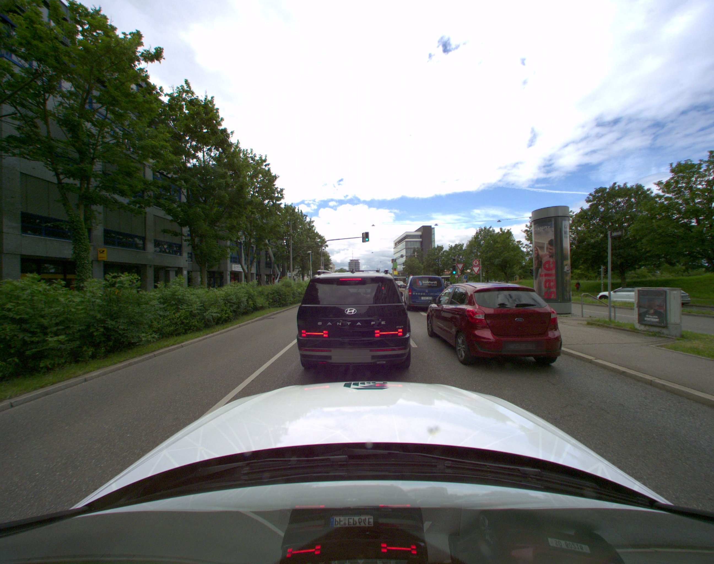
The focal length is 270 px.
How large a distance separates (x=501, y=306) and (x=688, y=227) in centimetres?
2956

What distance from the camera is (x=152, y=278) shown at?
1948 centimetres

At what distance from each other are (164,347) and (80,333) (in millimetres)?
1755

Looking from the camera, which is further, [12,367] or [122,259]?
[122,259]

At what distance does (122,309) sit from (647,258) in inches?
1668

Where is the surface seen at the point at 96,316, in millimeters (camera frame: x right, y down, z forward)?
(-5520, 741, 5558)

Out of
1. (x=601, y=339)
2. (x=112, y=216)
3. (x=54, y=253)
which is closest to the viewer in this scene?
(x=601, y=339)

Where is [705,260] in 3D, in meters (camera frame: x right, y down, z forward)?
(27.81, -1.61, 21.62)

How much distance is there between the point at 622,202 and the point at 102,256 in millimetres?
47682

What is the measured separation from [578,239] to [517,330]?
39637 mm

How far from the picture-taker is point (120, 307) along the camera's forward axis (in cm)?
623

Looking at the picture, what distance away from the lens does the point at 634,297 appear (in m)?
7.18

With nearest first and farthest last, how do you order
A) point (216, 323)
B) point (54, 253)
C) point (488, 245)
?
point (216, 323) < point (54, 253) < point (488, 245)

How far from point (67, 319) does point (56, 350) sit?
1.95 ft

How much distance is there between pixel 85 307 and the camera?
16.6 ft

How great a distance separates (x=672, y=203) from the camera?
21158mm

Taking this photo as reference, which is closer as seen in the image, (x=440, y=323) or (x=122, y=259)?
(x=440, y=323)

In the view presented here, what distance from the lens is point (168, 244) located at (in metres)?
21.4

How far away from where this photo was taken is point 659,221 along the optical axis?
24.2 metres

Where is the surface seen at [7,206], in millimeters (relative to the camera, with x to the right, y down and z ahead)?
(-15413, -3163, 11602)

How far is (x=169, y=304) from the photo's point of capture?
8357 millimetres

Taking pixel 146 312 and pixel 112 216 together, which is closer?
pixel 146 312

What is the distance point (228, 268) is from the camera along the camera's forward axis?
30485 mm
